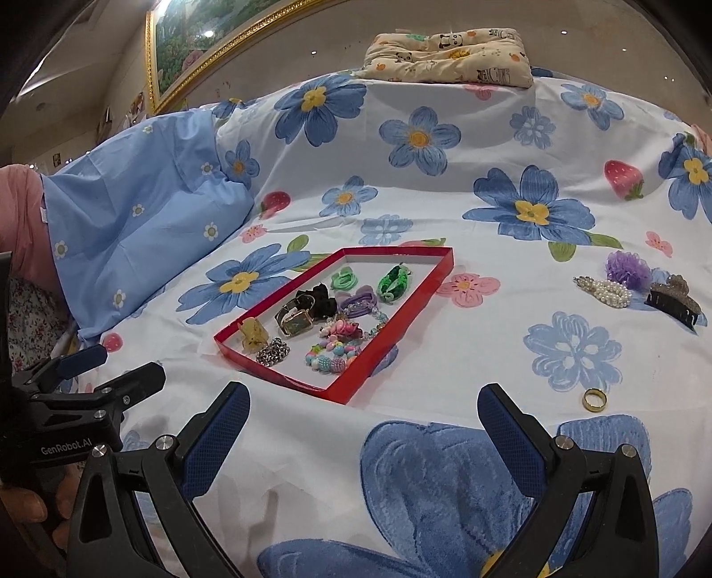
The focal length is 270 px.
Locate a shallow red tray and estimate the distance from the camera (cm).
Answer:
(403, 307), 27.2 cm

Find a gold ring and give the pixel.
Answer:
[593, 398]

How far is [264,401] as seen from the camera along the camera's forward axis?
19.5cm

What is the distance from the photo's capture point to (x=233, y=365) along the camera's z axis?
291 mm

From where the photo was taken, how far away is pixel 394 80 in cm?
50.3

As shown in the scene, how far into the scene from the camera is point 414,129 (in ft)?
1.711

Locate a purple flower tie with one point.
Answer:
[627, 266]

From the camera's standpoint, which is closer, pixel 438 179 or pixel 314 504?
pixel 314 504

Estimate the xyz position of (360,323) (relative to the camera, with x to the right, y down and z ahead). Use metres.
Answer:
(-0.001, 0.021, 0.319)

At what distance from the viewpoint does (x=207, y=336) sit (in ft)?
1.154

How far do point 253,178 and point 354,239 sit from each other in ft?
1.484

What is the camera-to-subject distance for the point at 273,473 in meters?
0.149

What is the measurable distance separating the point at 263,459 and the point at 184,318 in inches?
14.70

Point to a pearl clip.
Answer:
[604, 289]

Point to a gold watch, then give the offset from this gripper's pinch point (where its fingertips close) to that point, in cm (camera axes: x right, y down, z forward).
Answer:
[296, 320], offset (-8.0, -1.8, 19.5)

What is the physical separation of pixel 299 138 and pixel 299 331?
1.830 feet

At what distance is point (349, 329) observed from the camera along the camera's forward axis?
10.76 inches

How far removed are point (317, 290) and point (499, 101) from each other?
574 millimetres

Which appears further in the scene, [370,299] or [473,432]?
[370,299]

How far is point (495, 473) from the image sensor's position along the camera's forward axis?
0.117 metres

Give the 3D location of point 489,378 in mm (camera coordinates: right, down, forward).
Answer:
(107, 61, 207)

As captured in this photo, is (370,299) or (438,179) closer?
(370,299)

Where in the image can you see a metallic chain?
(272, 351)
